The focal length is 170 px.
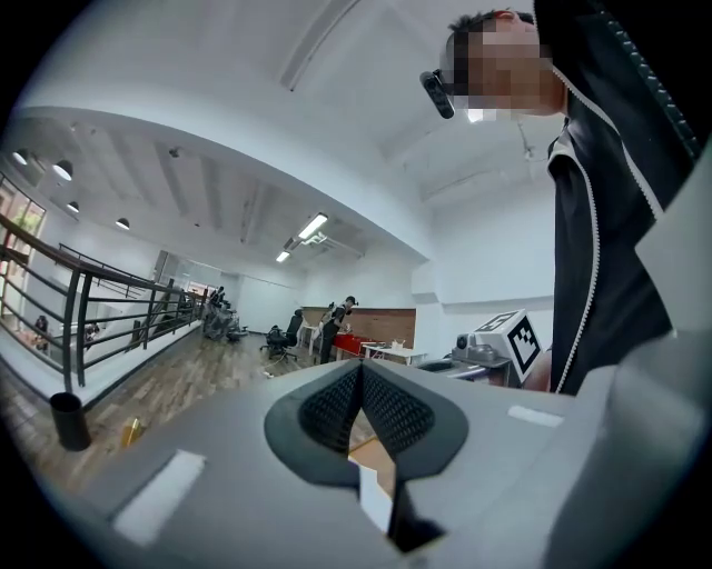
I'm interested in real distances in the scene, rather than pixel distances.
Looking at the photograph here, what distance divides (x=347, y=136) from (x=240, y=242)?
17.203ft

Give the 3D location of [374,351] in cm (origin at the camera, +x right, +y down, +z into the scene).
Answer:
(27.3, 120.8, 263.0)

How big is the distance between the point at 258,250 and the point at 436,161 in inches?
227.46

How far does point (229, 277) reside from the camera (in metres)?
5.035

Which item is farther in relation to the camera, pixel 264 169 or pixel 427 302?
pixel 427 302

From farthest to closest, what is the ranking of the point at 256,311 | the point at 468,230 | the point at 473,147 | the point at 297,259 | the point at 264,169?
1. the point at 297,259
2. the point at 256,311
3. the point at 468,230
4. the point at 473,147
5. the point at 264,169

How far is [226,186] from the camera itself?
287.1 cm

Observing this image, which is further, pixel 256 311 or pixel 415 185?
pixel 256 311

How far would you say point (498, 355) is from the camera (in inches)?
6.14

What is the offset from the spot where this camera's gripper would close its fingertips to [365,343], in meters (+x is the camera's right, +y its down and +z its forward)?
(0.116, 1.013, 2.520)

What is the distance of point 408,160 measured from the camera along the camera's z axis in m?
2.058

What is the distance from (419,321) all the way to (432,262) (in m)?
0.939

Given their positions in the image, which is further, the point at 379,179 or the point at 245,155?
the point at 379,179

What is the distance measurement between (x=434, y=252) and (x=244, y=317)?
5771 millimetres

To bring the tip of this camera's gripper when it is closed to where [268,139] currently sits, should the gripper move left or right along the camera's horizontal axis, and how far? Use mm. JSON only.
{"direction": "left", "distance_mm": 785}

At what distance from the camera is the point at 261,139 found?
3.485ft

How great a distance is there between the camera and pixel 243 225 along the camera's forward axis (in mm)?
4332

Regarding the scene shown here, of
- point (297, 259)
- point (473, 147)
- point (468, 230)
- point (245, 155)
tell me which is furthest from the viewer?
point (297, 259)

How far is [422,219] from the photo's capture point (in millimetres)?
2446

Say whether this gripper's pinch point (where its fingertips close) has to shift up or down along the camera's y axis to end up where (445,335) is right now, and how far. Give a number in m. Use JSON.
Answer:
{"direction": "down", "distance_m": 0.768}

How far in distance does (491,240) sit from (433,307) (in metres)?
1.282

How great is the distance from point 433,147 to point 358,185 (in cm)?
123.2

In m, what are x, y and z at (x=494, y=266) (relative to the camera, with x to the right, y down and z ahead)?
(1.795, -0.170, 1.838)

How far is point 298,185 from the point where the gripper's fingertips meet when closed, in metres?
1.564

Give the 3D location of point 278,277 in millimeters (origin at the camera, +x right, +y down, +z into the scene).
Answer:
(-2822, -64, 5630)

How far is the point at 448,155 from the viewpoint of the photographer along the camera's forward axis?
1.813 m

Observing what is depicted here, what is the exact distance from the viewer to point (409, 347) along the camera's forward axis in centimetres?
269.1
